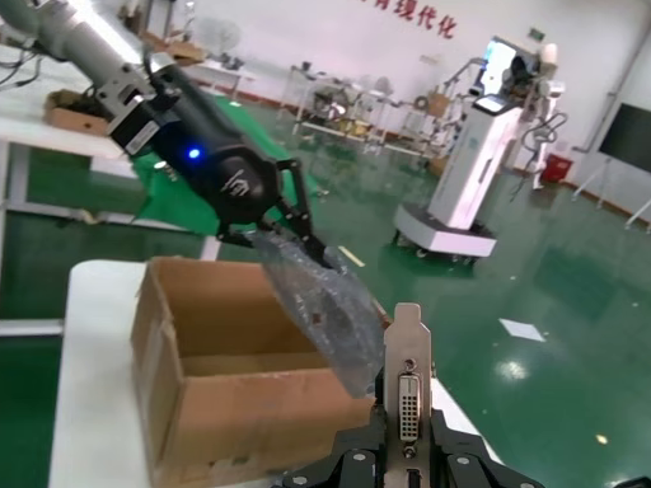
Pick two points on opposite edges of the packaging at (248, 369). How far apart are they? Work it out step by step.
Physical span ≈ 28.5 cm
Edge pixels: (231, 262), (266, 474)
Span in pixels = √((266 - 231)² + (474 - 262)²) = 215 px
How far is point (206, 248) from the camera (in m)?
1.77
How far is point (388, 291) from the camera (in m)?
2.89
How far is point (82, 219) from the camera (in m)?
2.41
